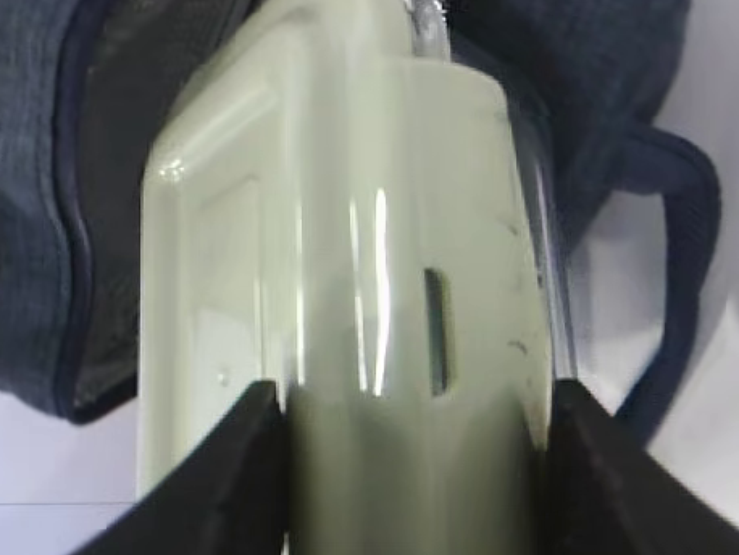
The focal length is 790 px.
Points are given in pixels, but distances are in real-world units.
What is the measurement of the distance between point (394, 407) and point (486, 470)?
1.4 centimetres

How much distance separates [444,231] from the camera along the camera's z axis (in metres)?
0.10

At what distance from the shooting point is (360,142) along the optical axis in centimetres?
10.9

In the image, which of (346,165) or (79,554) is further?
(346,165)

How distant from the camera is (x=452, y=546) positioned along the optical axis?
96 millimetres

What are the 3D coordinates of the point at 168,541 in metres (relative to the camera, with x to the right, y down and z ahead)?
(-0.020, 0.026, 0.080)

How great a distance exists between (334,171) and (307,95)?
0.01 m

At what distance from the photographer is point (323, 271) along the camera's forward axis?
0.11m

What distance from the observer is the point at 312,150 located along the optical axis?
0.11 meters

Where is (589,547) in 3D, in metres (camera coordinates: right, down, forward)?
(0.025, 0.031, 0.089)

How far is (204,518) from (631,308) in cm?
21.6

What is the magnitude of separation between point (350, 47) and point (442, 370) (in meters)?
0.05

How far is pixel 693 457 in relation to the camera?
24.2 centimetres

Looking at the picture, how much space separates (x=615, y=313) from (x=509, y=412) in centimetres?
18.6

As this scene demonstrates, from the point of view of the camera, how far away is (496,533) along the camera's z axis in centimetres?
9.9

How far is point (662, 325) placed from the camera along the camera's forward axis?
25.7 centimetres

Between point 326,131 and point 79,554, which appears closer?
point 79,554

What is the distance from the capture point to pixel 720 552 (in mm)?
74

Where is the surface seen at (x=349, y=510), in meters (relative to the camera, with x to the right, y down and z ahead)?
(-0.002, 0.030, 0.102)
